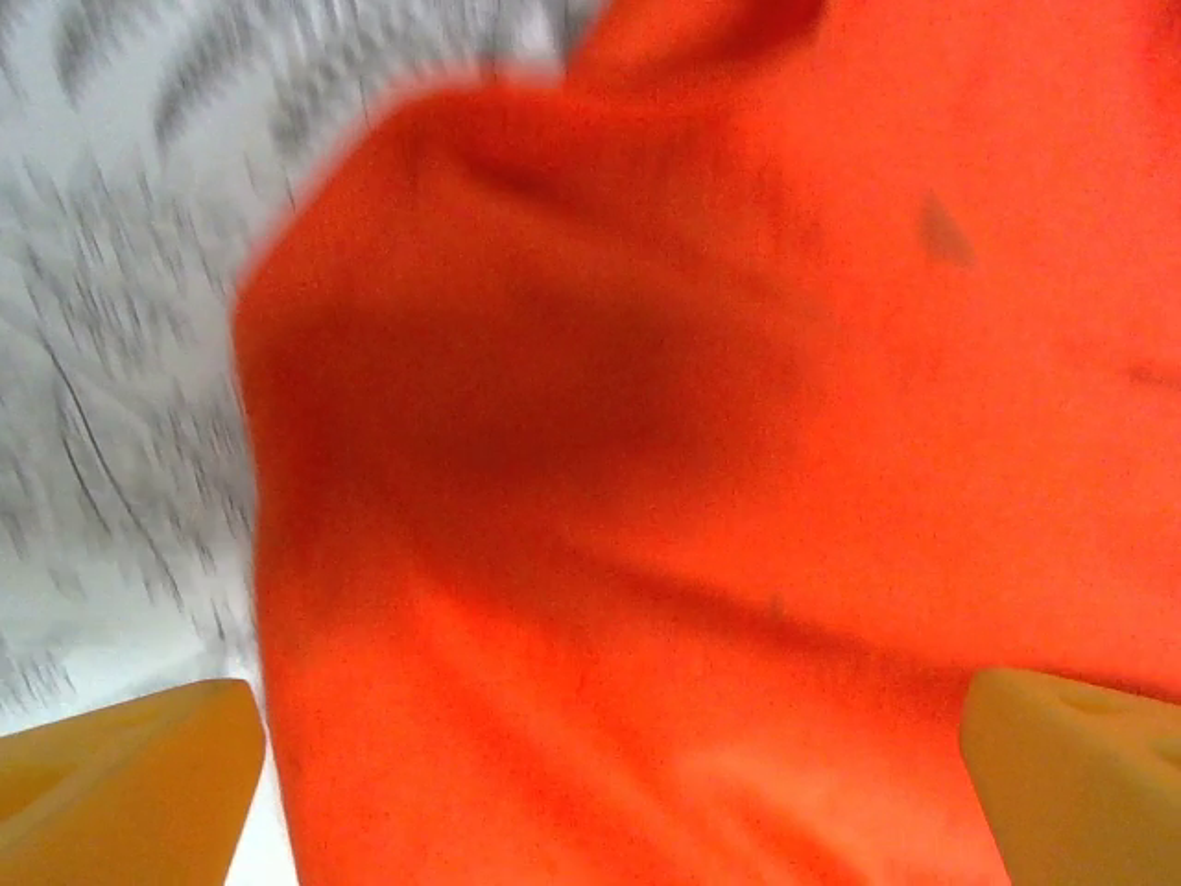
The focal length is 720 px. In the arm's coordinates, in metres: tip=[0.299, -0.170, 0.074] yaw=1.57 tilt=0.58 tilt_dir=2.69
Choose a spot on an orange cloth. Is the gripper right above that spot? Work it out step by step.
Orange cloth: at (711, 392)
Where the gripper would land: (530, 625)
Error right in the image ≈ 0.041 m
Error up in the image ≈ 0.050 m
Image right, in the arm's axes = (cos(yaw), sin(yaw)) = (cos(1.57), sin(1.57)) = (0.001, 1.000)
Image up, in the arm's axes = (-sin(yaw), cos(yaw)) = (-1.000, 0.001)
Move = error right × image right + error up × image up = 0.041 × (0.001, 1.000) + 0.050 × (-1.000, 0.001) = (-0.050, 0.041) m
New position = tip + move = (0.299, -0.170) + (-0.050, 0.041) = (0.249, -0.129) m
Distance to move = √((-0.050)² + 0.041²) = 0.065 m
Lined up (within 0.02 m)? 0.065 ≥ 0.02, so no
